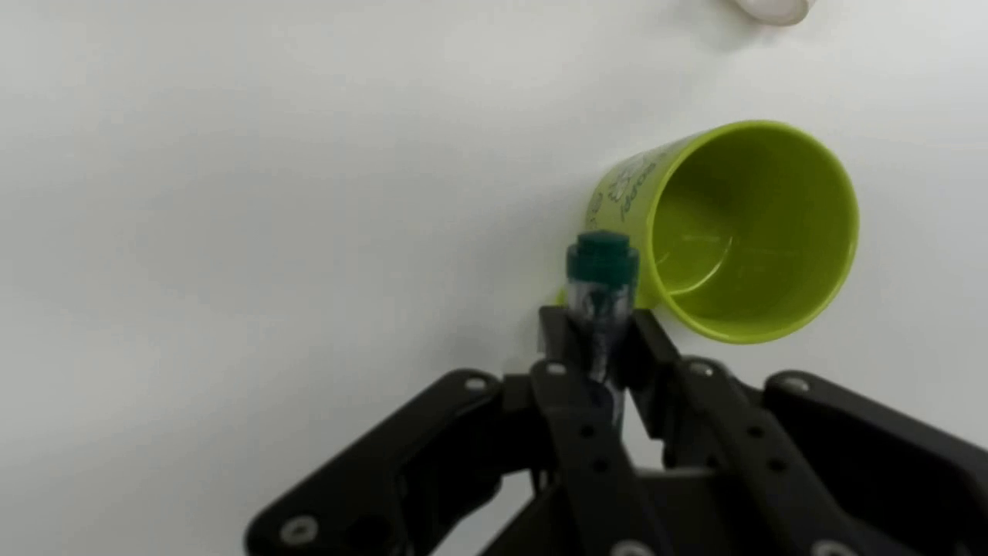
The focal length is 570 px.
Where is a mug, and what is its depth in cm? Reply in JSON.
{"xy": [759, 232], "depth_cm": 27.6}
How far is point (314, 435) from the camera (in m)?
0.31
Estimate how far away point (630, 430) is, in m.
0.33
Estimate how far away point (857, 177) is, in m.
0.32
